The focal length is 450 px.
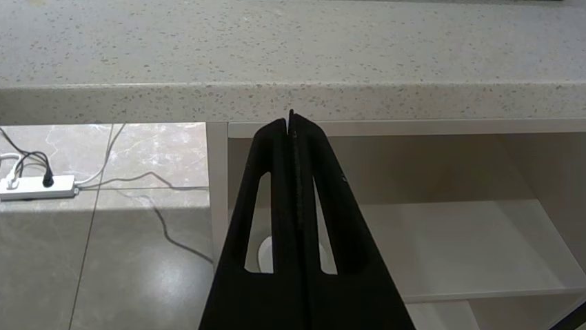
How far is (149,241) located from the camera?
1.145m

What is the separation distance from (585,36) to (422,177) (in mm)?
395

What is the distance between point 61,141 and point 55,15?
3.556ft

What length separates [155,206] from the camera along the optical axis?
1216 millimetres

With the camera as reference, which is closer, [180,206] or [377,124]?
[377,124]

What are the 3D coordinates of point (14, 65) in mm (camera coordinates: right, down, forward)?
(-217, -77, 324)

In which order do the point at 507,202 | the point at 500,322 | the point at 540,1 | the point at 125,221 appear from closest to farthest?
1. the point at 540,1
2. the point at 507,202
3. the point at 500,322
4. the point at 125,221

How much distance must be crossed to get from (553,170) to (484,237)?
16.6cm

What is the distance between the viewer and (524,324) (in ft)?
2.763

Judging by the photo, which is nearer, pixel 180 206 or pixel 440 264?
pixel 440 264

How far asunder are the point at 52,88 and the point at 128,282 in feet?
2.836

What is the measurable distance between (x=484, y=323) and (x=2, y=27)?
3.295 ft

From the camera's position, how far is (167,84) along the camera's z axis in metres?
0.324

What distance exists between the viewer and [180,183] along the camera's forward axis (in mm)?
1275

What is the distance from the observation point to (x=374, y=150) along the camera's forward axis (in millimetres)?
832

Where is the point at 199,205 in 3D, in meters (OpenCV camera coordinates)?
(-0.265, 0.113, 1.240)

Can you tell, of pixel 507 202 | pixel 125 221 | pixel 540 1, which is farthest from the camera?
pixel 125 221

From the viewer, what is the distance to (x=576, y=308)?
0.718 metres

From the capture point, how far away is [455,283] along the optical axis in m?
0.670

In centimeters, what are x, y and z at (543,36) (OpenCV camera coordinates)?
(23.0, -11.9, 42.5)

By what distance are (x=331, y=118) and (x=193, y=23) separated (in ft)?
0.488

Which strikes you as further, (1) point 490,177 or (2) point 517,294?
(1) point 490,177

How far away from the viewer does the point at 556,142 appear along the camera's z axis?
29.52 inches
